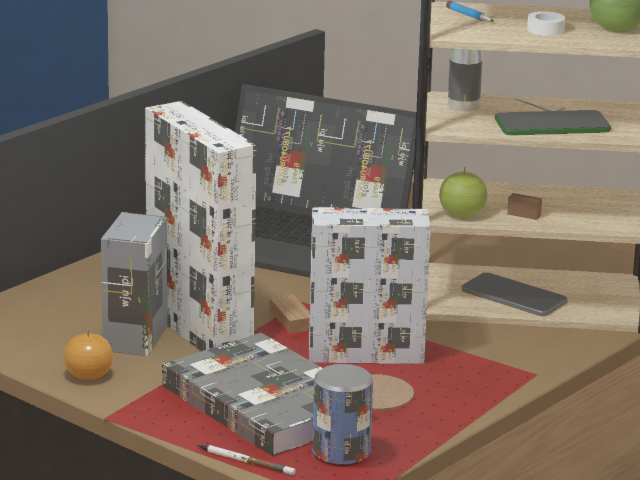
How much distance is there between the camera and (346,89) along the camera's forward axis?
580.3 centimetres

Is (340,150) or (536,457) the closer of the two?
(340,150)

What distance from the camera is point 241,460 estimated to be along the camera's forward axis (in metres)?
2.839

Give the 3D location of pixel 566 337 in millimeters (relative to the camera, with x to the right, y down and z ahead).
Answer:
(349, 138, 3200)

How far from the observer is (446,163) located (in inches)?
227.85

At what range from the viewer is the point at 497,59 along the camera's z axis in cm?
563.7

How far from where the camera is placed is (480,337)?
3193 millimetres

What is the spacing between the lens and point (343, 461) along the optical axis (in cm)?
283.1

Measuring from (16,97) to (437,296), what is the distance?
1.986m

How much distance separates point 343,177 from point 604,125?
1.741 ft

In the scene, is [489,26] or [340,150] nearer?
[489,26]

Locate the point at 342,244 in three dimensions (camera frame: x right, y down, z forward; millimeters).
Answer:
(30, 6, 3035)

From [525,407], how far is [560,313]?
0.278m

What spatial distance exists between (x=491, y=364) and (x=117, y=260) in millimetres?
534

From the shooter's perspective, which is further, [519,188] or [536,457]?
[536,457]

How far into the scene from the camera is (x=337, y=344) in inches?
121.81

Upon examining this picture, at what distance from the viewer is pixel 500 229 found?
10.431 ft
